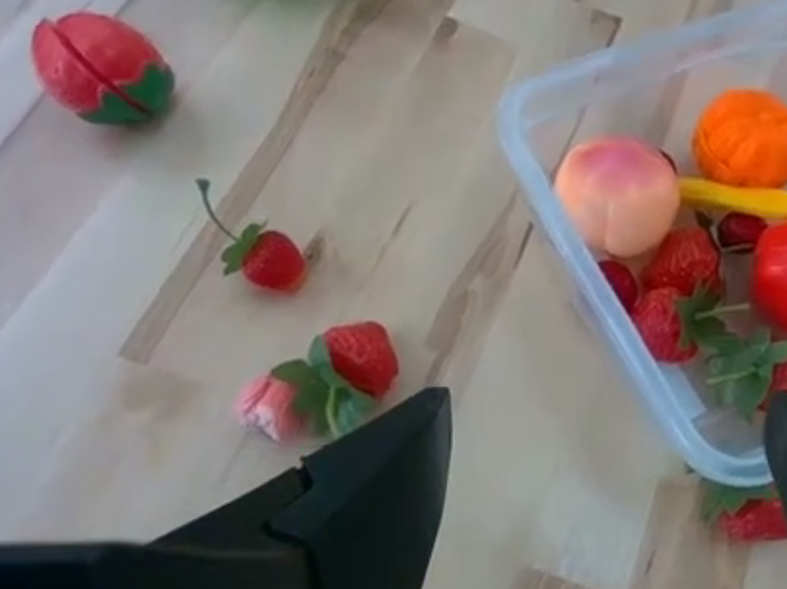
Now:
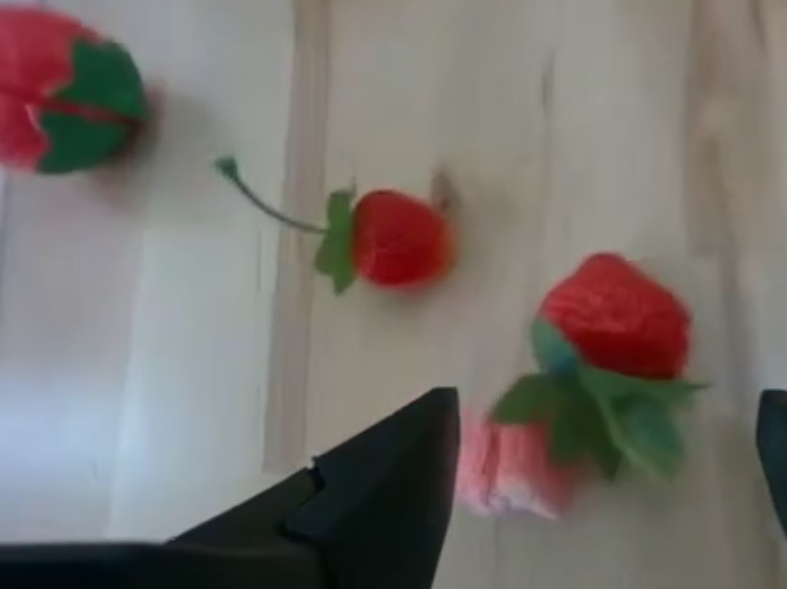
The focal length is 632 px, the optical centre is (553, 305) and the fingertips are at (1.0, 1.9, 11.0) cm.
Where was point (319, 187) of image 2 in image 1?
[245, 210]
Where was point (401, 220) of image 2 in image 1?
[282, 255]
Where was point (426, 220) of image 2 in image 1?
[296, 261]
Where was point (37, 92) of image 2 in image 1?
[111, 80]
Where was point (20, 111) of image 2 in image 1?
[93, 85]
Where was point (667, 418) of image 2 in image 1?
[359, 414]
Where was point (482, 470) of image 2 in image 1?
[252, 397]
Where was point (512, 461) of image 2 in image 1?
[270, 399]
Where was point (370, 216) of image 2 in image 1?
[266, 244]
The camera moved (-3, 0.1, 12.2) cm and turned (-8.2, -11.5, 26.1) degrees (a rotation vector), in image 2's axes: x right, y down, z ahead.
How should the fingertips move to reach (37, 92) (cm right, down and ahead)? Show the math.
Match in image 1: (111, 80)
Lens distortion: small
Without the rotation = (111, 80) rotated by (8.2, 11.5, -26.1) degrees = (198, 188)
Parallax in x = 198 − 37 = 161 px
Pixels from centre = 198 − 553 = -355 px
Depth = (focal length × move right − pixels from centre × move ahead) / parallax = (632 × (-3) − (-355) × 12.2) / 161 = (-1896 − (-4331)) / 161 = 2435 / 161 = 15.1 cm
Right of the camera ≈ -12.5 cm
Down from the camera ≈ -5.2 cm
Offset = (right, down, depth) − fingertips = (-12.5, -5.2, 15.1) − (1.0, 1.9, 11.0) = (-13.5, -7.1, 4.1) cm
Between the fingers? no
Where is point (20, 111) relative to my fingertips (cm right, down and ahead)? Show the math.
Match in image 1: (93, 85)
Lens distortion: small
Without the rotation = (93, 85) rotated by (8.2, 11.5, -26.1) degrees = (188, 199)
Parallax in x = 188 − 20 = 168 px
Pixels from centre = 188 − 553 = -365 px
Depth = (focal length × move right − pixels from centre × move ahead) / parallax = (632 × (-3) − (-365) × 12.2) / 168 = (-1896 − (-4453)) / 168 = 2557 / 168 = 15.2 cm
Right of the camera ≈ -13.0 cm
Down from the camera ≈ -4.7 cm
Offset = (right, down, depth) − fingertips = (-13.0, -4.7, 15.2) − (1.0, 1.9, 11.0) = (-14.0, -6.6, 4.2) cm
Between the fingers? no
